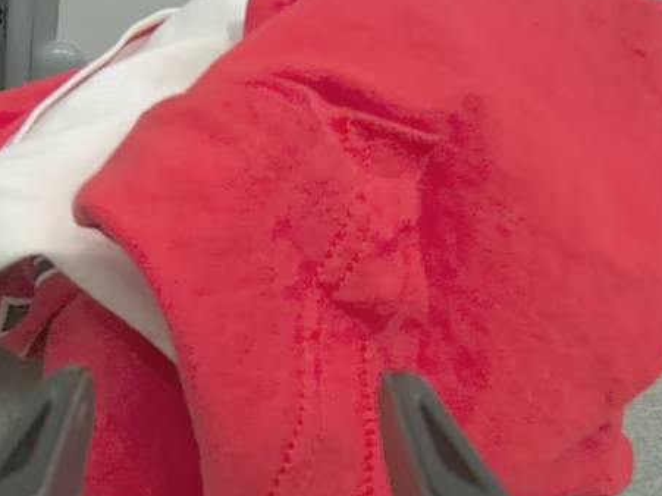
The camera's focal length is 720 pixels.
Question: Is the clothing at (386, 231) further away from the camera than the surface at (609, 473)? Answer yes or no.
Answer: no

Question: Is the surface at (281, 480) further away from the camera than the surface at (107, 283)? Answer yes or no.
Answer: no

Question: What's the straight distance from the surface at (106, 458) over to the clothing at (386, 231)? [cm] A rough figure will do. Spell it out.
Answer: seven centimetres

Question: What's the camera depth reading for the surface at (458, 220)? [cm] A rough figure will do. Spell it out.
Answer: fifteen centimetres

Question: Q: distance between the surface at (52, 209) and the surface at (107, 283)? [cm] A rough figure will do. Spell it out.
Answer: two centimetres

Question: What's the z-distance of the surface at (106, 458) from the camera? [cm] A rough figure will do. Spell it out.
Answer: fourteen centimetres

